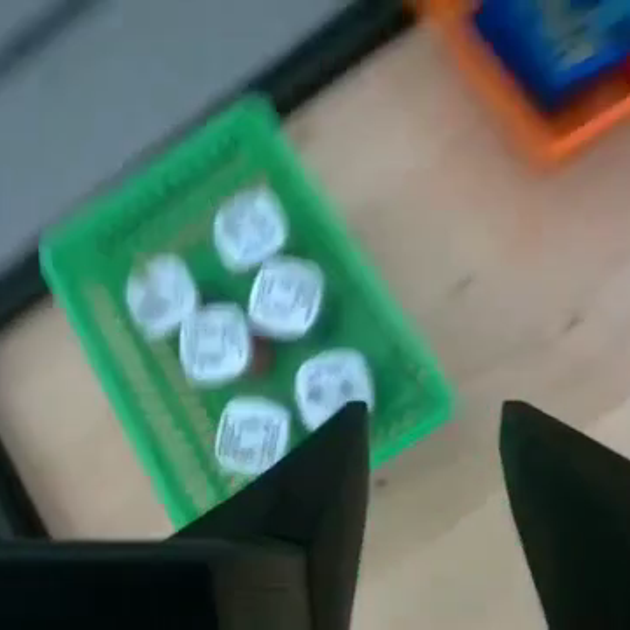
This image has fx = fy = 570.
what sideways move puts the gripper in line with the green tray at pixel (149, 182)?
Answer:
Estimate: 10.8 centimetres to the left.
How deep is the green tray at pixel (149, 182) relative to the fingertips, in the gripper's pointing direction?
Answer:
Something like 14.7 centimetres.
Give the vertical distance between the gripper's pointing direction and the green tray at pixel (149, 182) in the hand-mounted camera view.
Answer:
You need 2.9 centimetres up.
